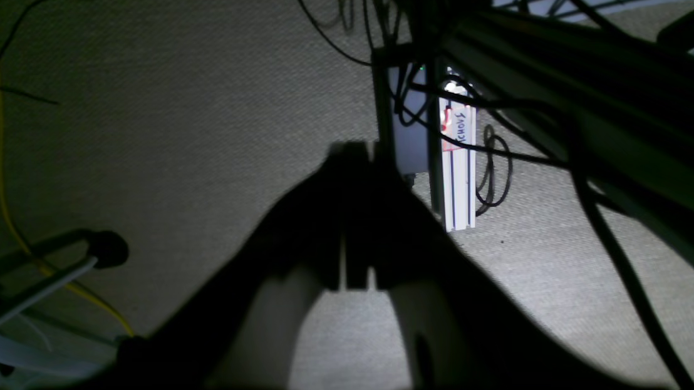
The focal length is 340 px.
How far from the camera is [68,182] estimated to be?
83.5 centimetres

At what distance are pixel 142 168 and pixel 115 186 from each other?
9.1 cm

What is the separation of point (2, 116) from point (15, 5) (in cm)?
24.7

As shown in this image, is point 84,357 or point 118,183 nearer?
point 118,183

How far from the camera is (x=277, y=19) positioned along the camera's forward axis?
25.91 inches

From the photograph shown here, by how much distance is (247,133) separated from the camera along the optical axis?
0.77 m

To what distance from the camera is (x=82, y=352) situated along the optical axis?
3.636ft

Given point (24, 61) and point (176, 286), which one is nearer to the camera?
point (24, 61)

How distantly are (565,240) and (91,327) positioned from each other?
1.41 metres

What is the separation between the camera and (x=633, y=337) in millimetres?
1042

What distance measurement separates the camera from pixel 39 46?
0.69m

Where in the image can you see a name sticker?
[460, 128]

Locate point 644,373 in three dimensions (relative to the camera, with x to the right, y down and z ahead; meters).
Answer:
(1.028, 0.617, 1.112)

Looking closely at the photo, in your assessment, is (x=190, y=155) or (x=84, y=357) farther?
(x=84, y=357)

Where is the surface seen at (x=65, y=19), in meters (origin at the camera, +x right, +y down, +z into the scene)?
(-0.538, -0.337, 0.666)

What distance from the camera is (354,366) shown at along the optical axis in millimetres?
1069

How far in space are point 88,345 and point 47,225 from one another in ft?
1.49

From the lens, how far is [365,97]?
72.5cm
